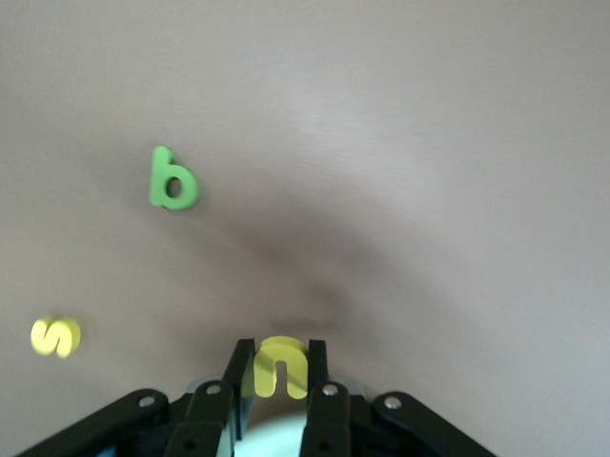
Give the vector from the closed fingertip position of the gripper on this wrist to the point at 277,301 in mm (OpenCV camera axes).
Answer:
(-6, -19, 49)

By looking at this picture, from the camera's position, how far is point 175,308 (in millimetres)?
215

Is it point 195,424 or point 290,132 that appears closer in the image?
point 195,424

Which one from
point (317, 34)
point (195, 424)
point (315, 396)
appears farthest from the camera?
point (317, 34)

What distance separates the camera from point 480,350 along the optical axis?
0.213 meters

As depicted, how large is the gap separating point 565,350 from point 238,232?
200mm

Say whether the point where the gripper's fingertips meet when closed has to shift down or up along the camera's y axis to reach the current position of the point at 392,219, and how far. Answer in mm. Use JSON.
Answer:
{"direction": "up", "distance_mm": 66}

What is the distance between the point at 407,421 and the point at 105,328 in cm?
19.0

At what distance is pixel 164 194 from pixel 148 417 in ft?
0.414

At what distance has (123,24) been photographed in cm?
19.3

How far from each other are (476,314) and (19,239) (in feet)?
0.878

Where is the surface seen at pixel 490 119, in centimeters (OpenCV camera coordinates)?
(9.7, -5.9, 19.5)

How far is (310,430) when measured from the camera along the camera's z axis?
0.298ft

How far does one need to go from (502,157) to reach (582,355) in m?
0.125

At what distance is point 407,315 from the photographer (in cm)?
21.1

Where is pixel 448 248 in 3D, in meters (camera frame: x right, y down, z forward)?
(0.079, 0.011, 0.205)

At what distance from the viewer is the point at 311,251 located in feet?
0.682

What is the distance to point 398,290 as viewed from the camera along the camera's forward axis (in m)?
0.210

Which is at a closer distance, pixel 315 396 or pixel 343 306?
pixel 315 396

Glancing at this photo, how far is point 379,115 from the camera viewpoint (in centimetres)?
19.6

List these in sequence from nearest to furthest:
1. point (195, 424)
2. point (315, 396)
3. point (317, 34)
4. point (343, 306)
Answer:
point (195, 424) < point (315, 396) < point (317, 34) < point (343, 306)

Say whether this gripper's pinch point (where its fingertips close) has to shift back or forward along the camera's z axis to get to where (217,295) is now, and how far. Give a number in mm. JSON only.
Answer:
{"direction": "forward", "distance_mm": 49}

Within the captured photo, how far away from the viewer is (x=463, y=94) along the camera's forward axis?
0.193 metres

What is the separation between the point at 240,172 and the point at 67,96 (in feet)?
0.340

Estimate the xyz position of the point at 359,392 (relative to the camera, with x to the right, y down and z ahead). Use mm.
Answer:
(31, 96, 217)

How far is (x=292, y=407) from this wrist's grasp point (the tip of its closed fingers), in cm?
7.4
